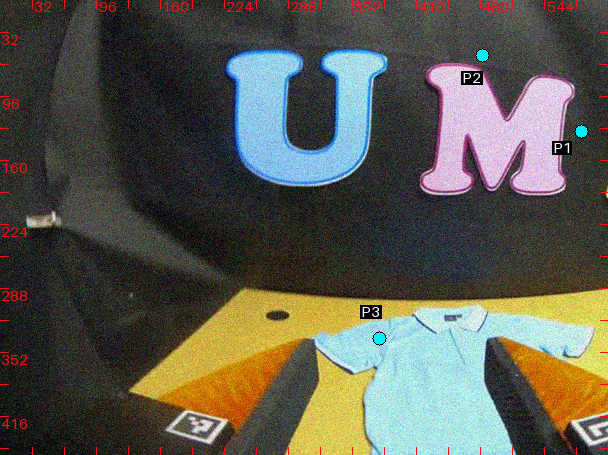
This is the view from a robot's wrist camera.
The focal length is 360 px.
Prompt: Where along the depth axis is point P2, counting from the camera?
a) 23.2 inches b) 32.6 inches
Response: a

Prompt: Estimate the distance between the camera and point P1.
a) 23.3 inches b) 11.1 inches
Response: a

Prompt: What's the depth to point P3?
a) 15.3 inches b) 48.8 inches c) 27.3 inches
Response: c

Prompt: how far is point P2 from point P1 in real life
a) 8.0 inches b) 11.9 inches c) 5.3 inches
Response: b

